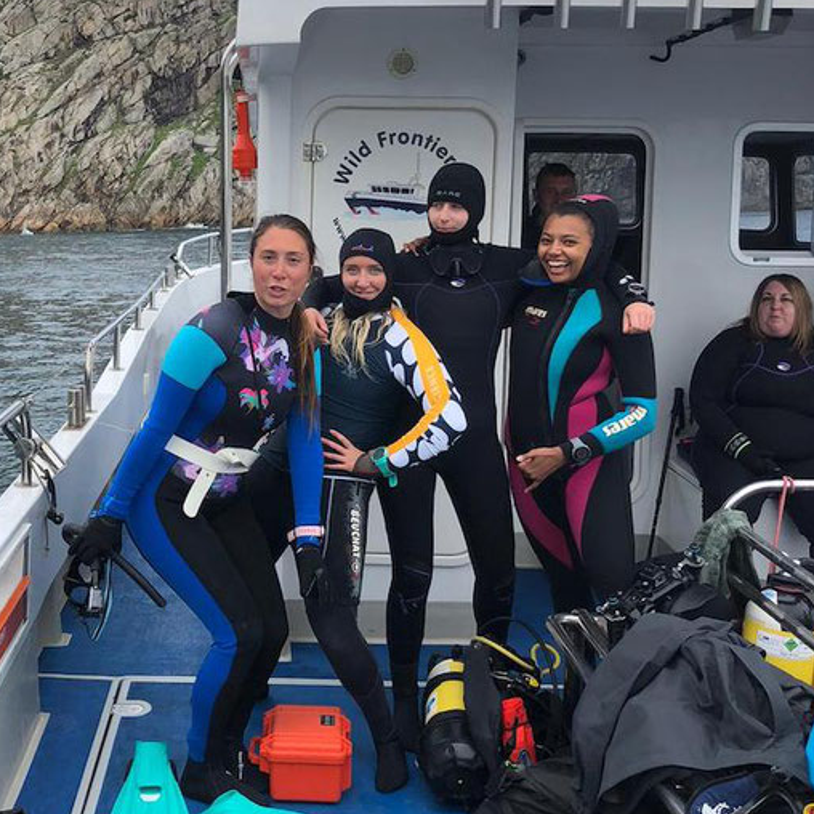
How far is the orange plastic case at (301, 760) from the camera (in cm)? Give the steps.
Edge pixels: (249, 754), (353, 754)
Actual span ≈ 28.6 cm
Span in pixels = 353 - 249 = 104 px
Focal length ≈ 1080 px
Depth = focal length * actual span / span in pixels = 1080 * 28.6 / 104 = 297.0 cm
